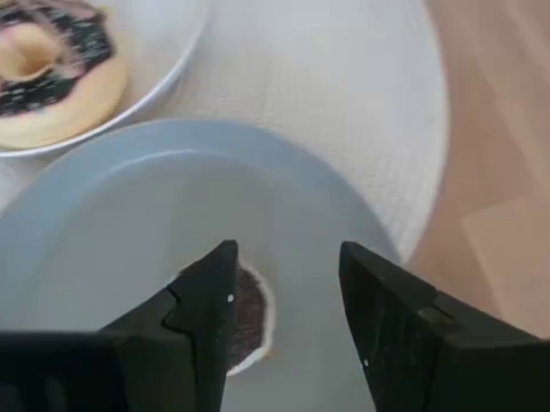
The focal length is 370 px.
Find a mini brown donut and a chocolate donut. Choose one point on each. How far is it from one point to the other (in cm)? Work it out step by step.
Mini brown donut: pixel (250, 317), depth ≈ 15.9 cm
Chocolate donut: pixel (24, 63), depth ≈ 17.4 cm
Offset in the image plane ≈ 15.8 cm
Depth offset = 17.4 - 15.9 = 1.5 cm
Straight-line distance = √(offset in the image plane² + depth offset²) = √(15.8² + 1.5²) = 15.9 cm
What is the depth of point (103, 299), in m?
0.17
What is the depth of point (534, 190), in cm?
19.8
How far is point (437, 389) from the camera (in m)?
0.06
